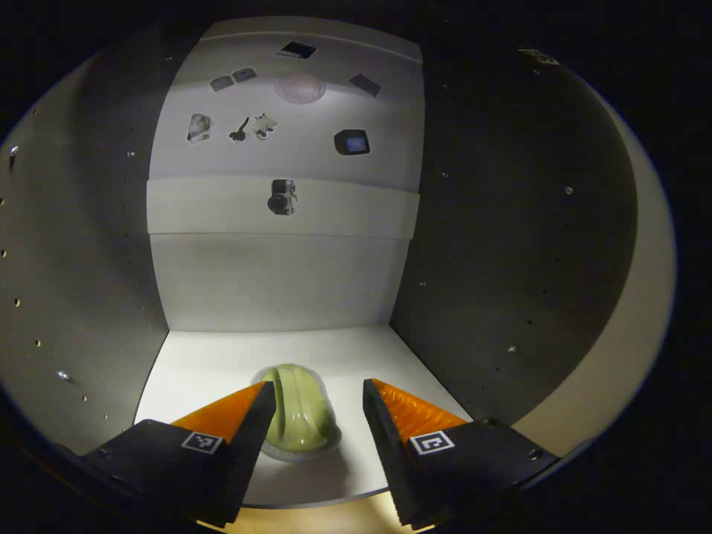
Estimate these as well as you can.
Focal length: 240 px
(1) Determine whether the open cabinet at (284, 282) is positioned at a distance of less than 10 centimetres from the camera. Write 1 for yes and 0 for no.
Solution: 0
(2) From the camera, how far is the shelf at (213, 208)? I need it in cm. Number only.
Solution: 24.5
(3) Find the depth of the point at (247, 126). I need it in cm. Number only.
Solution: 22.0
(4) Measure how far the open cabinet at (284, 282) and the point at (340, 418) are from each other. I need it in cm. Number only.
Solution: 21.9
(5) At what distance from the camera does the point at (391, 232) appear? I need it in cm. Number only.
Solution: 35.0
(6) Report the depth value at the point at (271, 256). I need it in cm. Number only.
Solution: 30.1
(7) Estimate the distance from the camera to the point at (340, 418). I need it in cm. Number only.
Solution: 21.0
